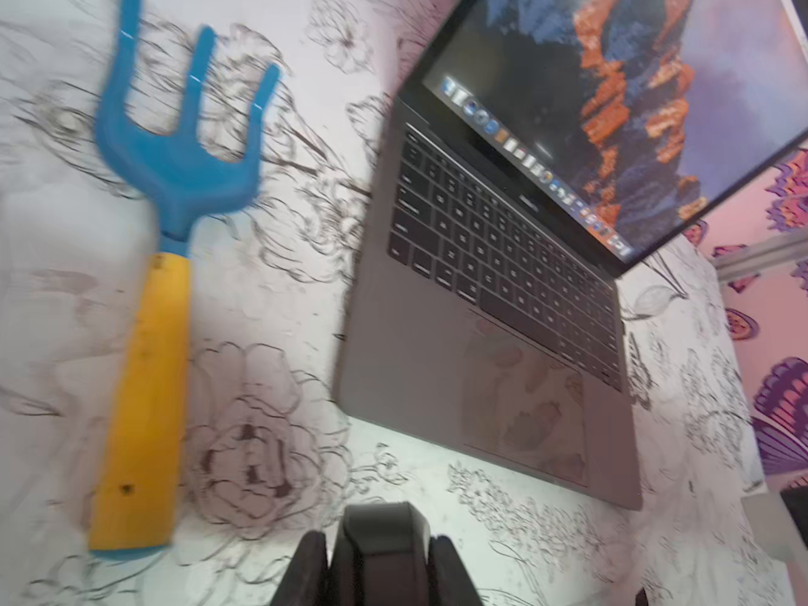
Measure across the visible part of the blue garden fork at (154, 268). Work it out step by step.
Actual size ≈ 22.7 cm
Endpoints: (100, 555), (199, 35)
Size in the image = sqrt((199 - 100)^2 + (555 - 35)^2) = 529 px
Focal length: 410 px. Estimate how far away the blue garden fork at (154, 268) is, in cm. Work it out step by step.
Distance from the camera = focal length * actual size / size in the image = 410 * 22.7 / 529 = 17.6 cm
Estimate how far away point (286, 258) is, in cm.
21.6
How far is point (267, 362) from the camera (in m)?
0.195
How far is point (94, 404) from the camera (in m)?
0.152
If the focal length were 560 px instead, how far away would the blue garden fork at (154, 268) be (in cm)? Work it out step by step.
Distance from the camera = focal length * actual size / size in the image = 560 * 22.7 / 529 = 24.0 cm
